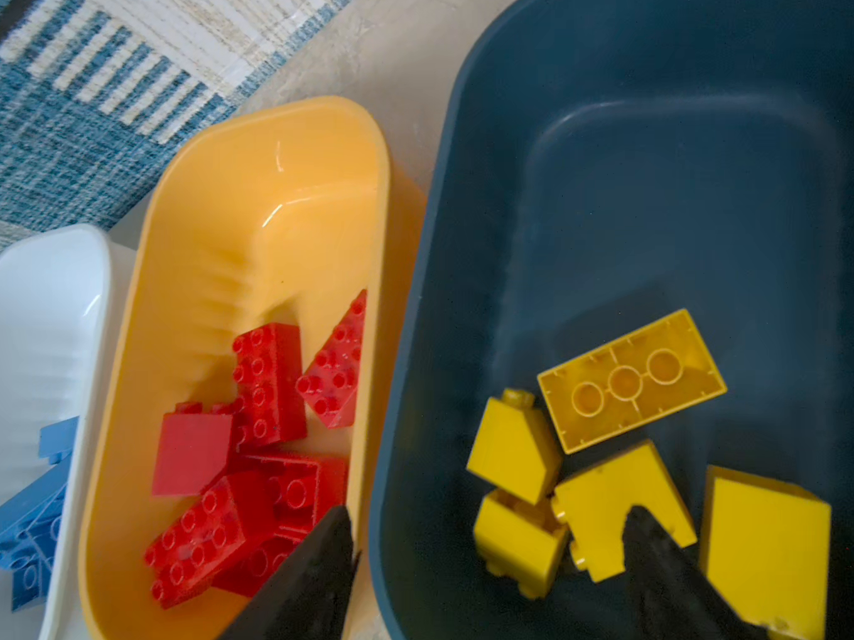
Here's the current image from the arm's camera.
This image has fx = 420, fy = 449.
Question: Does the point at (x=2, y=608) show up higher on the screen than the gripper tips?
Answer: No

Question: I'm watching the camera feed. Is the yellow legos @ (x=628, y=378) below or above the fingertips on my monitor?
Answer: Above

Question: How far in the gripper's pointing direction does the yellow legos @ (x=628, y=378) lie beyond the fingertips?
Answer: 7.5 centimeters

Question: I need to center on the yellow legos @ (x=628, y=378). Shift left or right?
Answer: Right

